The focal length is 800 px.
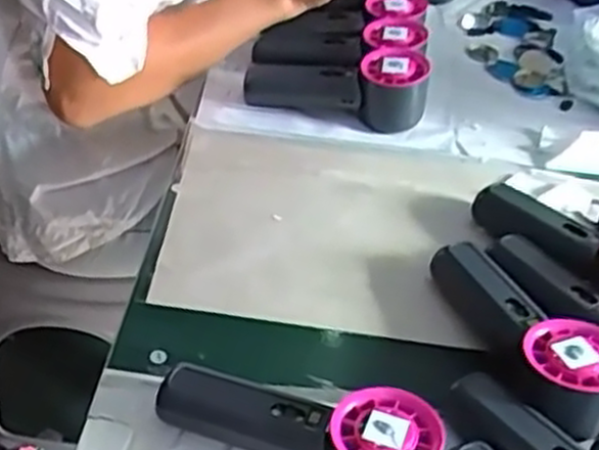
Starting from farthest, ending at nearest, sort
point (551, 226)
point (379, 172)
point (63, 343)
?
point (63, 343) > point (379, 172) > point (551, 226)

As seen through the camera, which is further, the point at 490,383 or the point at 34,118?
the point at 34,118

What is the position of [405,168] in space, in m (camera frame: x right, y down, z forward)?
(0.086, -0.046, 0.681)

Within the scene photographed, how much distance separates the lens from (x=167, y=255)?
22.34 inches

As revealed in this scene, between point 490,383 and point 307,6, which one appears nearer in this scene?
point 490,383

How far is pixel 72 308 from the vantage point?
3.103 feet

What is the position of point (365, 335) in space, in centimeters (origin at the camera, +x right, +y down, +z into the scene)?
(4.3, 7.5, 54.0)

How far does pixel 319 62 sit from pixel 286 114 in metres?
0.058

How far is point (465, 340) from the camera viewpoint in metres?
0.543

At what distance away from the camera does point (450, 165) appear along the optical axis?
0.697 m

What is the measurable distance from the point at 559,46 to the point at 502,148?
0.247m

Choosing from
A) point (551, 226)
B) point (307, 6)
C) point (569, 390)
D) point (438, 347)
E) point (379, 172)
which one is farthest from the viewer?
point (307, 6)

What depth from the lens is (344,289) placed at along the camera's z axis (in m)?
0.569

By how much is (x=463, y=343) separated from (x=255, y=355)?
139 millimetres

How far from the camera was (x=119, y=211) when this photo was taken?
2.698ft

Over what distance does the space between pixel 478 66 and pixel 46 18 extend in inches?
17.01

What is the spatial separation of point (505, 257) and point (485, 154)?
15.3 cm

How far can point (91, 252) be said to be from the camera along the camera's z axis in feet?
2.857

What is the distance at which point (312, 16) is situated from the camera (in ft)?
2.580

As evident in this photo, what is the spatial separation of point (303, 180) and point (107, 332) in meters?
0.409

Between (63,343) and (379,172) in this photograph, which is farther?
(63,343)

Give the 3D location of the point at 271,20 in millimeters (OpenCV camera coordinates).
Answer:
(-28, -187, 759)

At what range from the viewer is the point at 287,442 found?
0.433 meters
